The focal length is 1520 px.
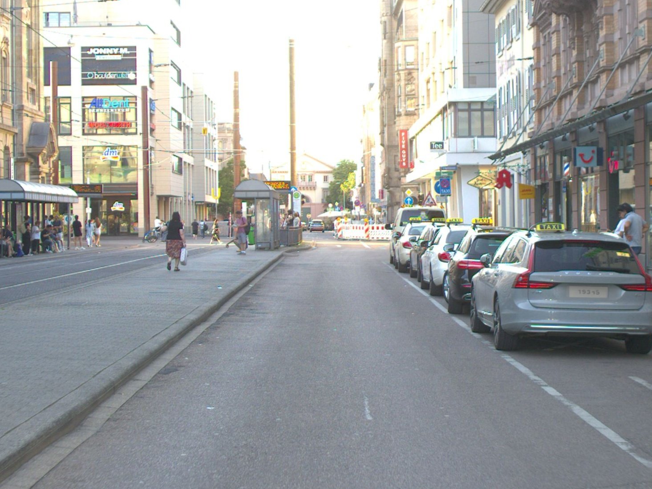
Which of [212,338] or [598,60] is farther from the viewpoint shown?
[598,60]

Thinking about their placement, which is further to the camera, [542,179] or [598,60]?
[542,179]

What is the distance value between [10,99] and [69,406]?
68.4 m

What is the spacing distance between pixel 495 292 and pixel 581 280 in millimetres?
3098

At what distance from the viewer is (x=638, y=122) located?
35.2 m

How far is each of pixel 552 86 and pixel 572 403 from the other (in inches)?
1502

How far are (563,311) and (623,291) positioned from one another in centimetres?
71

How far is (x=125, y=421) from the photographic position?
11.7m

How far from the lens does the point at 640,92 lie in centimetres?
3482

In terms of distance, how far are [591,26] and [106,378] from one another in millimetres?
30691

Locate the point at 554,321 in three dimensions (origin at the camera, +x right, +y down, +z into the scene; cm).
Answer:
(261, 88, 1746)

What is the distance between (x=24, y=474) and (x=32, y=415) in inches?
73.5

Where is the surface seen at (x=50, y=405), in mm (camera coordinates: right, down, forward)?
(-2050, 1186, 11360)

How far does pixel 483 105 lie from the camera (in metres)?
78.1

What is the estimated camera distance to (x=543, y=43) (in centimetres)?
5310

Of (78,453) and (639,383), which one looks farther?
(639,383)

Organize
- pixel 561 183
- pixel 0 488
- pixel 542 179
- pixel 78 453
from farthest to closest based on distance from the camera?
pixel 542 179
pixel 561 183
pixel 78 453
pixel 0 488

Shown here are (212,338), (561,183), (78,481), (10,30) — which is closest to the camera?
(78,481)

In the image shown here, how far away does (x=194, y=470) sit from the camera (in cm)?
952

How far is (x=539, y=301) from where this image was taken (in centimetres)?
1755

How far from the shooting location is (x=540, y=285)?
1755 cm

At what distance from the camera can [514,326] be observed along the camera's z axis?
17937 millimetres

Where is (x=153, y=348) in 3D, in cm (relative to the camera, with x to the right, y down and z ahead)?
(-186, 111, 1652)
